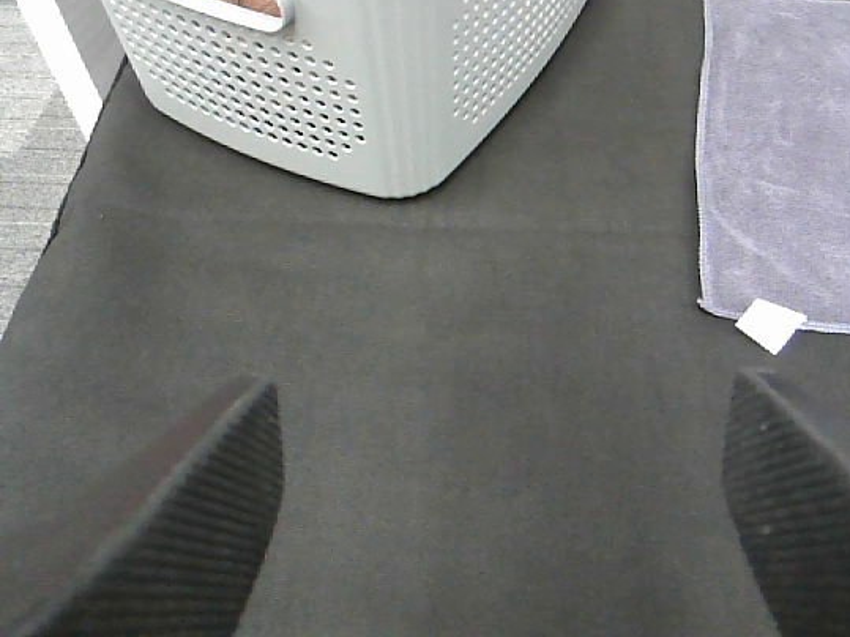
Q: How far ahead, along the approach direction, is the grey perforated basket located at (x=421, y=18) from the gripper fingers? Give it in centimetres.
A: 29.5 centimetres
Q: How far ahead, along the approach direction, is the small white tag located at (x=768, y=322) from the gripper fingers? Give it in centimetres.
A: 28.3 centimetres
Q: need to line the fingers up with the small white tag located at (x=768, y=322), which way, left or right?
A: right
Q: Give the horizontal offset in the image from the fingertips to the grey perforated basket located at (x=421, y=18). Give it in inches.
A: left 1.4 inches
